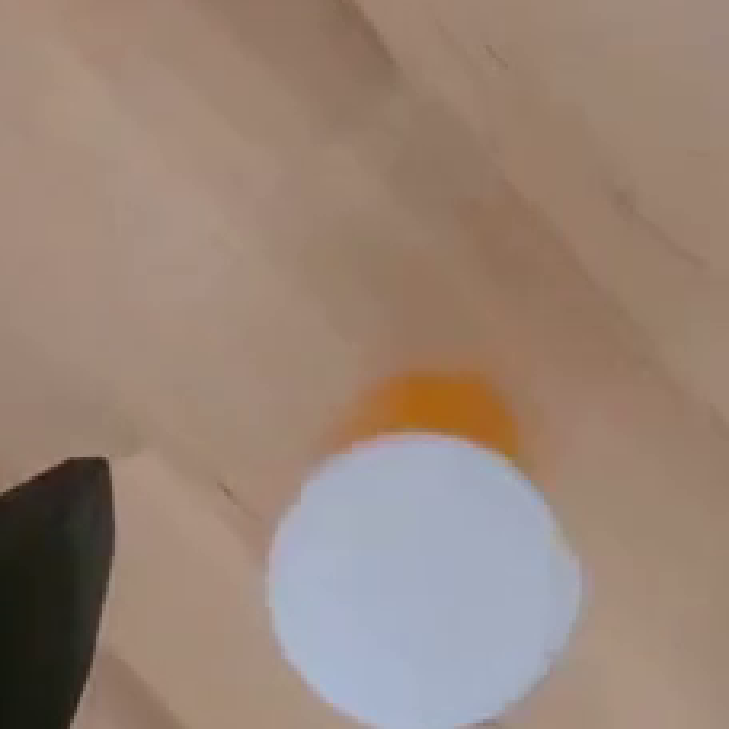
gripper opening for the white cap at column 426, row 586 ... 5 centimeters
